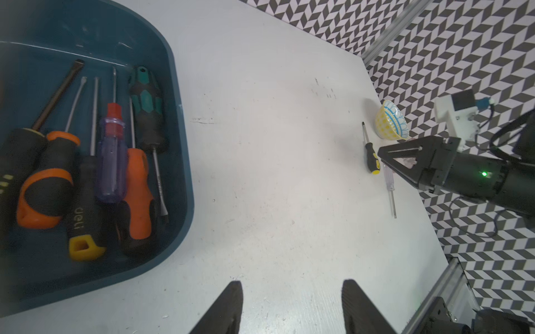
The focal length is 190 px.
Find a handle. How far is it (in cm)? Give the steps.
Location: (136, 212)
Opposite edges: (133, 255), (140, 150)
Span in pixels = sqrt((140 - 133)**2 + (255 - 150)**2) = 105 px
Physical span ~ 9.8 cm
Distance = focal length * physical span / span in pixels = 190 * 9.8 / 105 = 17.7 cm
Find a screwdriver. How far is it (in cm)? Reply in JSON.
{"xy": [372, 160], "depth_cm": 46.7}
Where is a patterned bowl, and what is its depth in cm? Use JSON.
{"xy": [389, 125], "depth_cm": 51.0}
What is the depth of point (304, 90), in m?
0.447
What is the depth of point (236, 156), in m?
0.288
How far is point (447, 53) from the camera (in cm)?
57.0
